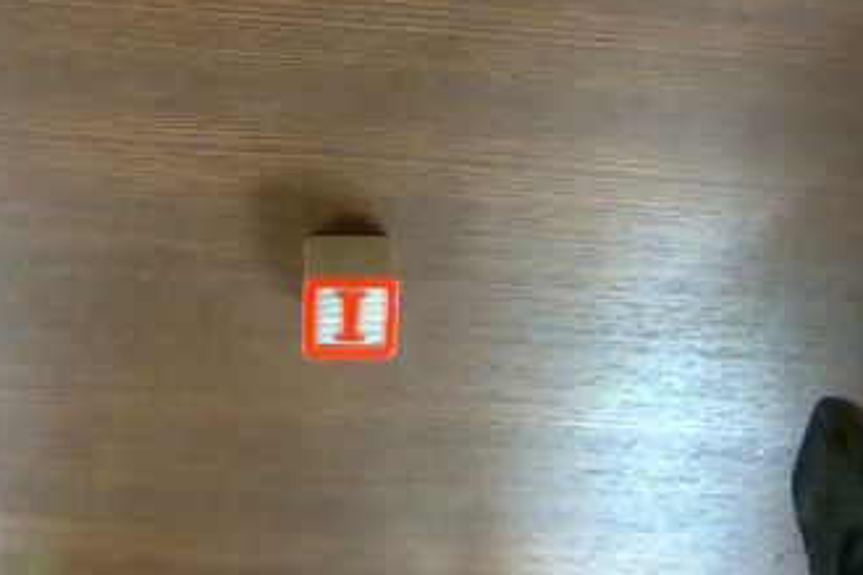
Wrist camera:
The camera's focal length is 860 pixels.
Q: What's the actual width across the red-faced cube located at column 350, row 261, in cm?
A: 2.9 centimetres.
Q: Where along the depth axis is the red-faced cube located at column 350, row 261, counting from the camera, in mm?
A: 278 millimetres.
